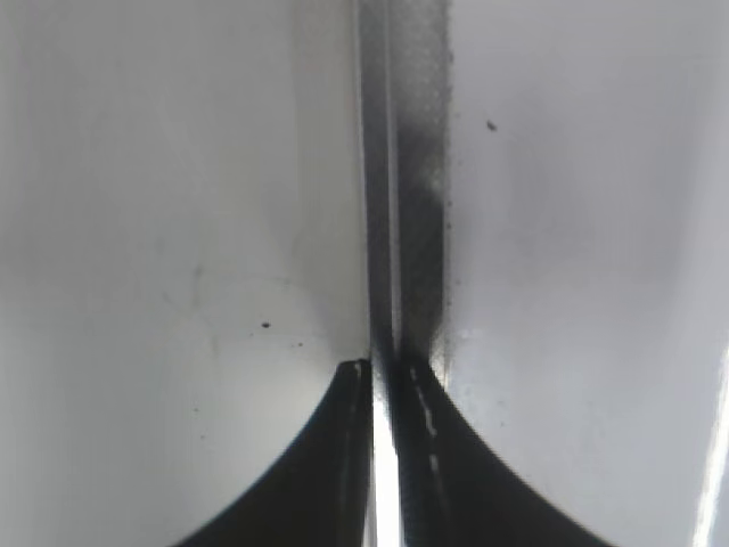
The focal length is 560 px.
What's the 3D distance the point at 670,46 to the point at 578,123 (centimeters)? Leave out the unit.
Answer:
2.1
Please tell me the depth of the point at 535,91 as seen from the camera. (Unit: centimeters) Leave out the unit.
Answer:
10.8
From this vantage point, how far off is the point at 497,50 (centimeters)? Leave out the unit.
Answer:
10.5
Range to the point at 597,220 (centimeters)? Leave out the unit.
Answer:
11.5
